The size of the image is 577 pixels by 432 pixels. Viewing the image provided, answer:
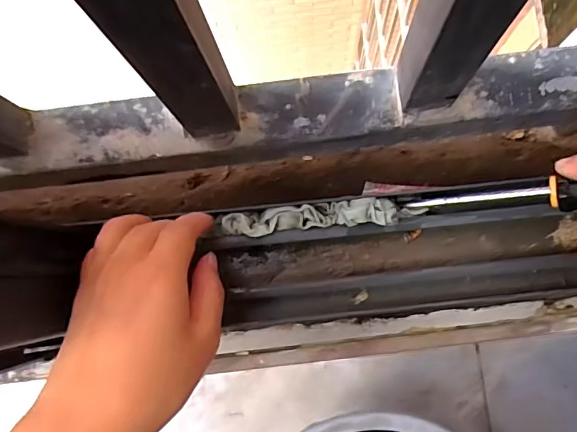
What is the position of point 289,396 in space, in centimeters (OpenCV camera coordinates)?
(0.1, 17.7, 48.6)

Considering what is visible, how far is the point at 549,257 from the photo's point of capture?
12.24 inches

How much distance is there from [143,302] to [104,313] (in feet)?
0.062

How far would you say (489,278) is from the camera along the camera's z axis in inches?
12.41

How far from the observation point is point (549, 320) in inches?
13.91

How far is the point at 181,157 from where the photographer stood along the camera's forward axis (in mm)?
306

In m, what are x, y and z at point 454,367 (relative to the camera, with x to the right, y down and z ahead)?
(0.163, 0.149, 0.476)

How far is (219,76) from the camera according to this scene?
259 mm

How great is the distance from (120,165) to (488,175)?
248 millimetres

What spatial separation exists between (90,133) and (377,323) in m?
0.231

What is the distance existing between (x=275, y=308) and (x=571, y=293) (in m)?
0.221

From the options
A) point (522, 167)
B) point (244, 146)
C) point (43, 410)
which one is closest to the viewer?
point (43, 410)

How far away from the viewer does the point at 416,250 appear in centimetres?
32.1

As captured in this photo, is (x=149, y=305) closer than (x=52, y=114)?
Yes

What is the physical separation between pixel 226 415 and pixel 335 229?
26.6cm

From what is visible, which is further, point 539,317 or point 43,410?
point 539,317

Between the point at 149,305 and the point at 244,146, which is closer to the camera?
the point at 149,305

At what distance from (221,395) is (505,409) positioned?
27.8 centimetres

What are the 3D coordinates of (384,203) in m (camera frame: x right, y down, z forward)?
(0.060, -0.008, 0.304)

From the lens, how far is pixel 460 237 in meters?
0.321

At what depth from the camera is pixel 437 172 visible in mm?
351

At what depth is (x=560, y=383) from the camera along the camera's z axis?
1.552ft

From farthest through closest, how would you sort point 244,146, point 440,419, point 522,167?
point 440,419 > point 522,167 > point 244,146
